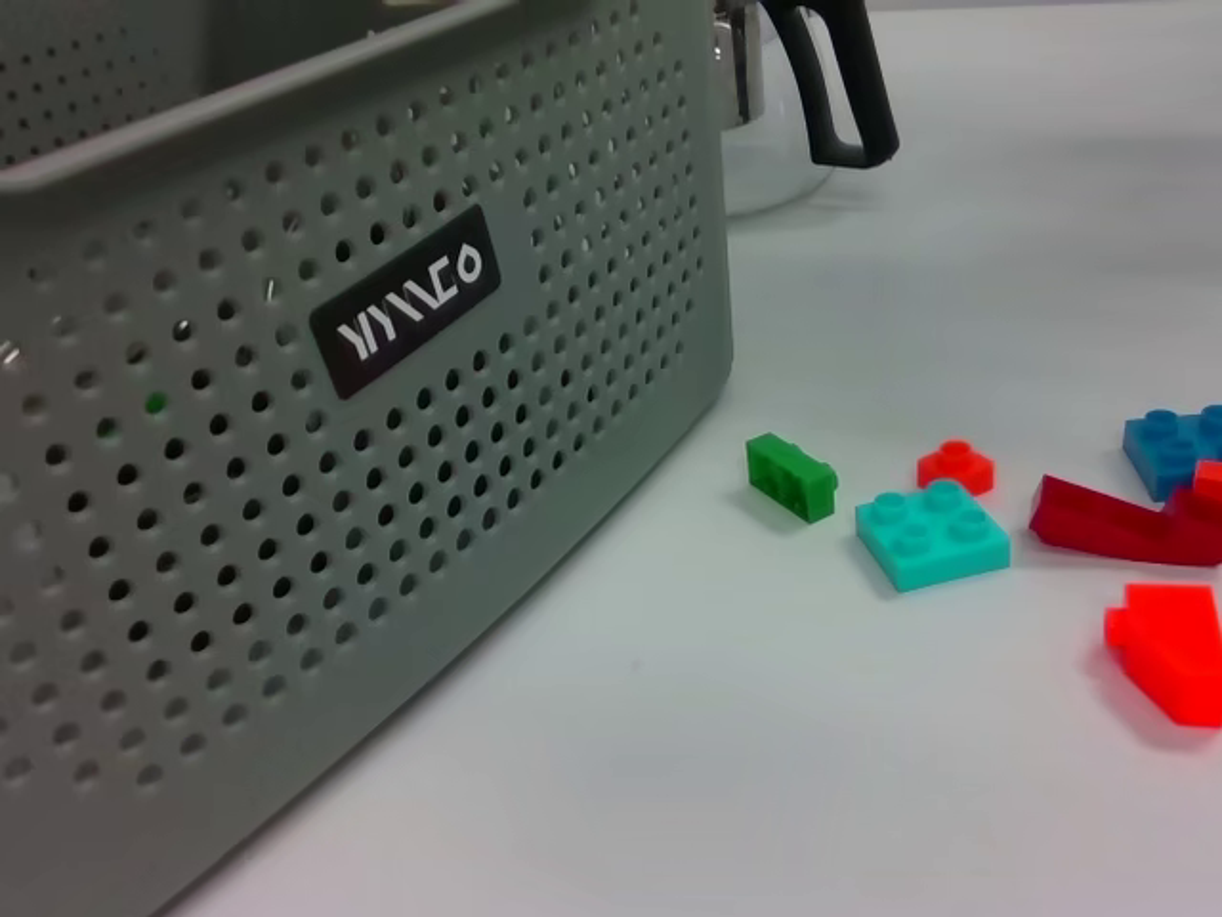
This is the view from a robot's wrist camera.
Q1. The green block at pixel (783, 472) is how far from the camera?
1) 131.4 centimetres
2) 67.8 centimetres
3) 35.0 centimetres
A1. 3) 35.0 centimetres

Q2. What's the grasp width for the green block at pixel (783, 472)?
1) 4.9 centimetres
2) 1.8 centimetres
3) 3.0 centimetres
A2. 2) 1.8 centimetres

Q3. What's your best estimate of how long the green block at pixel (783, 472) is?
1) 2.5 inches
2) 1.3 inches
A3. 2) 1.3 inches

